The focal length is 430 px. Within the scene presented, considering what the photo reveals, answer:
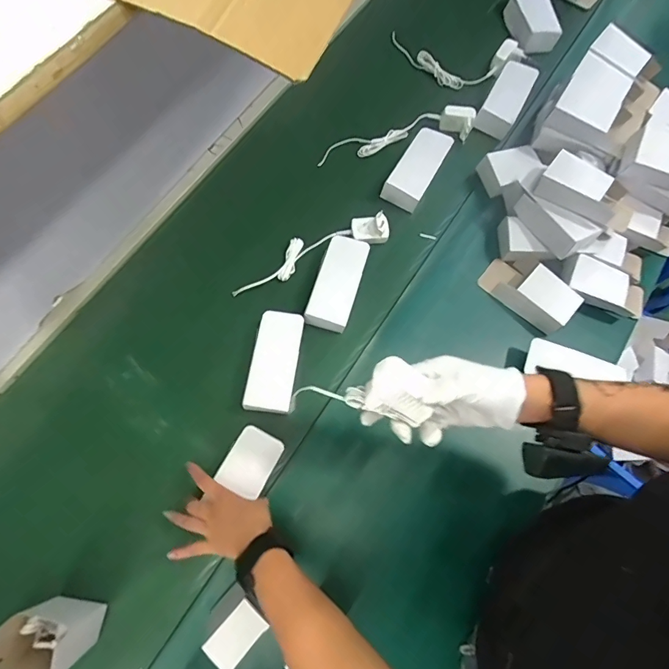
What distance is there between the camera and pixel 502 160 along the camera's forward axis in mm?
709

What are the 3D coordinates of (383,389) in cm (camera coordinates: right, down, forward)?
(4.3, 4.8, 37.5)

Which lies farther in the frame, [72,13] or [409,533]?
[409,533]

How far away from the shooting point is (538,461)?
1.235 feet

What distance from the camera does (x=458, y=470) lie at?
629mm

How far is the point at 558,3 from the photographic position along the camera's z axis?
2.870 feet

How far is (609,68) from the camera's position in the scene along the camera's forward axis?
693 millimetres

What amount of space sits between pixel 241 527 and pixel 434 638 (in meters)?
0.324

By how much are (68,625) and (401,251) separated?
67.5cm

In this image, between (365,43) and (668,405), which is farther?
(365,43)

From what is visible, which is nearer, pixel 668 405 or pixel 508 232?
pixel 668 405

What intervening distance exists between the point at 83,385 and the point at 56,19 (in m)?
0.589

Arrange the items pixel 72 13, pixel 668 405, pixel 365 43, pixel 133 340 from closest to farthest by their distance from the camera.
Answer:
pixel 72 13
pixel 668 405
pixel 133 340
pixel 365 43

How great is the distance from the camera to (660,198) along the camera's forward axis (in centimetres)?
69.1

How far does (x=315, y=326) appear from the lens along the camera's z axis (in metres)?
0.654

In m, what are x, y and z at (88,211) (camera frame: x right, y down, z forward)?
(-0.373, -0.187, 0.649)

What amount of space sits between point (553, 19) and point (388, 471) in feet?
3.041

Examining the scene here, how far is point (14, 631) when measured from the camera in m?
0.481

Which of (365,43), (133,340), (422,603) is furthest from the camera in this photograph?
(365,43)

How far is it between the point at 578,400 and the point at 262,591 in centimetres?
34.6

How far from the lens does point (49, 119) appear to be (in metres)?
0.563

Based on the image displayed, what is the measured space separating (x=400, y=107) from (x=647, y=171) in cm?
45.9

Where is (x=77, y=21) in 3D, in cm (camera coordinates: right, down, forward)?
(-15.5, -19.0, 25.9)
